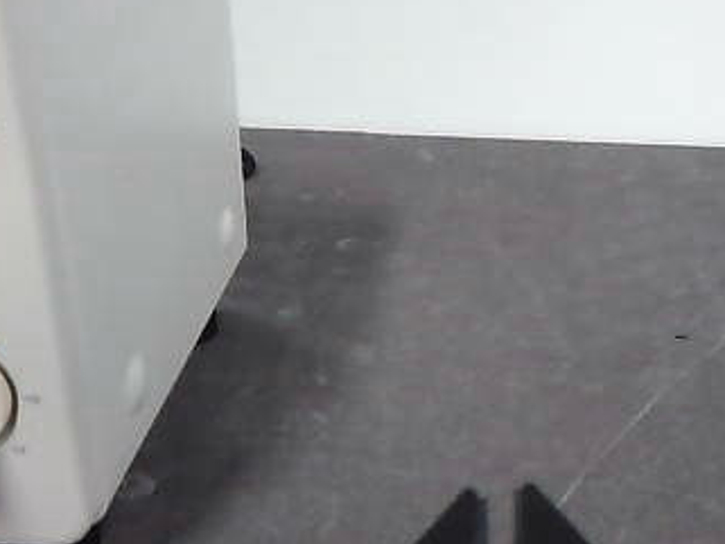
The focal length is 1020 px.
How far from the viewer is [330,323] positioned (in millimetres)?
479

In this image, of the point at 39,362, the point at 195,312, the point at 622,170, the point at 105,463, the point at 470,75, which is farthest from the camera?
the point at 470,75

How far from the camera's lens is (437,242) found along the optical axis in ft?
1.838

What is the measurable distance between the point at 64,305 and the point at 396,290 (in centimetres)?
25.0

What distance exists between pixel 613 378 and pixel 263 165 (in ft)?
1.039

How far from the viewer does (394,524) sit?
0.349 m

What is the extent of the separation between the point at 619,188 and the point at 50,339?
43.4 centimetres

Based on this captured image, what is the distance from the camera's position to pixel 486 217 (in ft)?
1.934

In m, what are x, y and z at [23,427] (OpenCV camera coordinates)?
(-0.090, 0.042, 0.289)

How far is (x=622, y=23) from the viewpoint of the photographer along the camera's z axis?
0.676 m

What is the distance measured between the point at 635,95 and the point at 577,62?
0.048 meters

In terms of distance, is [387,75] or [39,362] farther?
[387,75]

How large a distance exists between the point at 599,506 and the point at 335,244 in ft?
0.814

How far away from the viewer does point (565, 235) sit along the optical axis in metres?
0.565

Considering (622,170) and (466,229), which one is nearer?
(466,229)

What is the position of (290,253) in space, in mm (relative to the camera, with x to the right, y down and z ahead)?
(-38, -10, 547)

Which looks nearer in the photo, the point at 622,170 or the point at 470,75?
the point at 622,170

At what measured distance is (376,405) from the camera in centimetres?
41.6

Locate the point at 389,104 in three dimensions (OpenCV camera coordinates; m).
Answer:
(0.019, -0.118, 0.722)

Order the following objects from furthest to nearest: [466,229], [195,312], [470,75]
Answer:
[470,75]
[466,229]
[195,312]

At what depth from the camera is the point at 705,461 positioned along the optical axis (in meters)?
0.374

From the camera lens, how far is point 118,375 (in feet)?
1.030
